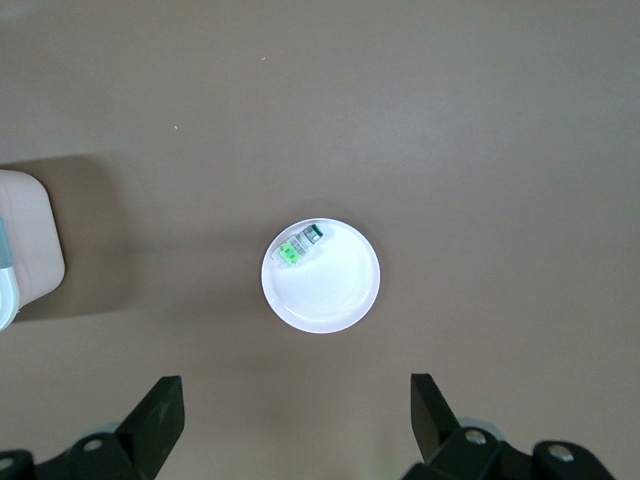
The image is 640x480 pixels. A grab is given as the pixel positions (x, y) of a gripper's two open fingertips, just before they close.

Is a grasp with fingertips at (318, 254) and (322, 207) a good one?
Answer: Yes

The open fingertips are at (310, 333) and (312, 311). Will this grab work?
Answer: Yes

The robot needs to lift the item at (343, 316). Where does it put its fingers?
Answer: [[297, 214], [303, 265]]

